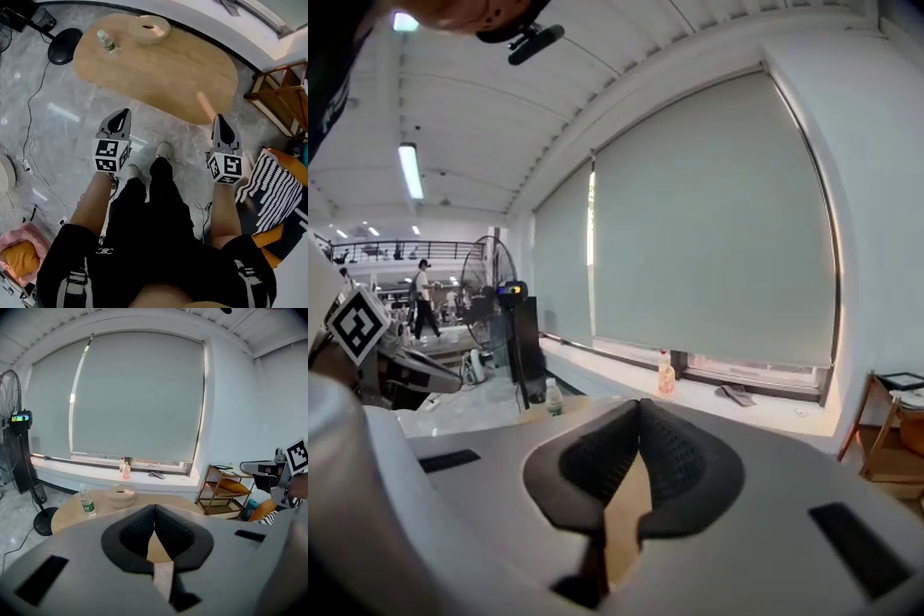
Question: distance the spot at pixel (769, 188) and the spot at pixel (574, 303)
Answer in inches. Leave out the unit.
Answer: 83.2

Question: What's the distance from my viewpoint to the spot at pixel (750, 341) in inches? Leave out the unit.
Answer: 34.2

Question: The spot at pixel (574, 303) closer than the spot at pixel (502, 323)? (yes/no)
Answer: yes

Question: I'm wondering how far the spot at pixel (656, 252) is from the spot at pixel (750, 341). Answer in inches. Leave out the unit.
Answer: 34.9

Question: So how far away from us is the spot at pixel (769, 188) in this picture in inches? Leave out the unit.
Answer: 27.7

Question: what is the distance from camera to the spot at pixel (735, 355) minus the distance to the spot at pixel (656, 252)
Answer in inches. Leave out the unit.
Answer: -14.7

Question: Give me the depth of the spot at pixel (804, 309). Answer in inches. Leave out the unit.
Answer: 25.5

